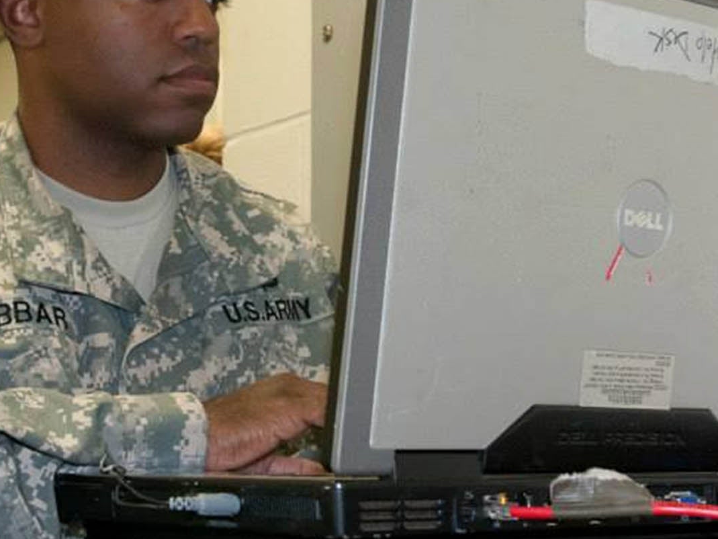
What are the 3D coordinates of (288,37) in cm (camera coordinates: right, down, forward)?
(-10, -32, 195)

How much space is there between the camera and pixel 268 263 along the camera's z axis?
1.54 meters

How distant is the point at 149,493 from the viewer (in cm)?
82

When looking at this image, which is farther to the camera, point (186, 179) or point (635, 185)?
point (186, 179)

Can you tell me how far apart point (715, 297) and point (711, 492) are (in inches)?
4.4

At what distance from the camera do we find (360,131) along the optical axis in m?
0.68

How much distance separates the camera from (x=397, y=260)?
2.26 feet

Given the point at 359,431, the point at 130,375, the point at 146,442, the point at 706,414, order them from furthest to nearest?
the point at 130,375
the point at 146,442
the point at 706,414
the point at 359,431

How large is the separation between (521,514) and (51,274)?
72cm

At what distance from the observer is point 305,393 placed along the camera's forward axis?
1.02m

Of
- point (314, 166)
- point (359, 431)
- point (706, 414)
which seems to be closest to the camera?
point (359, 431)

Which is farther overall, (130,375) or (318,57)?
(318,57)

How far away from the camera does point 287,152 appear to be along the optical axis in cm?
197

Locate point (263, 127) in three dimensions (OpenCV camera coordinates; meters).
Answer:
(-0.14, -0.20, 2.01)

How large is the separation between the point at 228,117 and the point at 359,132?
144 centimetres

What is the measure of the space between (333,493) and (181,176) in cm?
95

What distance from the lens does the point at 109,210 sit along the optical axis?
5.01ft

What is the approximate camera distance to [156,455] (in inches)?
40.2

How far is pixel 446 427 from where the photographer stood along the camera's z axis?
2.39 ft

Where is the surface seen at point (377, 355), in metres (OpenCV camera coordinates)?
(0.01, 0.04, 0.69)

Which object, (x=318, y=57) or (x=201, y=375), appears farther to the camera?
(x=318, y=57)

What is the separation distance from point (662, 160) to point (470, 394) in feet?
0.57

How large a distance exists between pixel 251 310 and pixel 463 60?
32.7 inches
